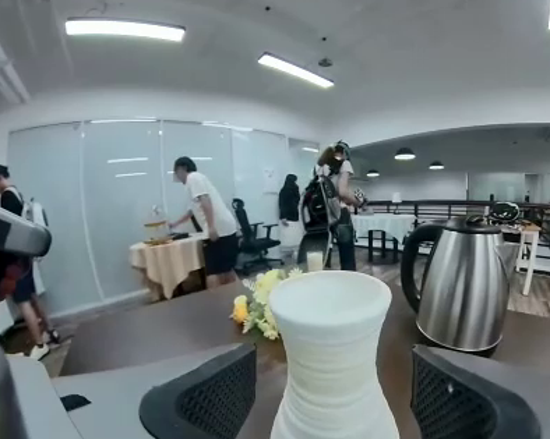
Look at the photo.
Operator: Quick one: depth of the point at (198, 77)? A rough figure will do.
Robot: Approx. 3.20 metres
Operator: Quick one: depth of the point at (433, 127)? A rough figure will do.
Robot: Approx. 2.62 metres
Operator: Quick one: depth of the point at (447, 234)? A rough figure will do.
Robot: Approx. 0.26 metres
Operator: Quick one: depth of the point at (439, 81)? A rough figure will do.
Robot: Approx. 2.35 metres
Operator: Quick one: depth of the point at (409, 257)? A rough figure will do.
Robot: Approx. 0.35 metres
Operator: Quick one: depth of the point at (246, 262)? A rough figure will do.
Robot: Approx. 3.30 metres
